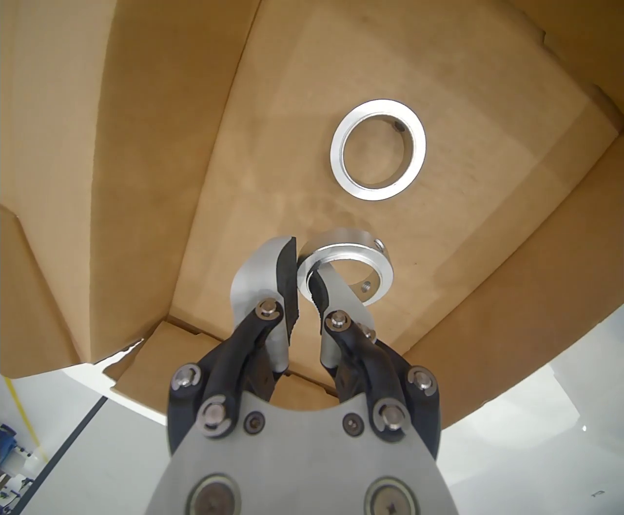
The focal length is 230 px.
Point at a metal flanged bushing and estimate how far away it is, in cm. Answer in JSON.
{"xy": [393, 111], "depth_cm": 11.1}
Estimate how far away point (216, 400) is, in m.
0.060
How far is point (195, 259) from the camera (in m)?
0.184
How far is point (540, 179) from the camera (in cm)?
12.4
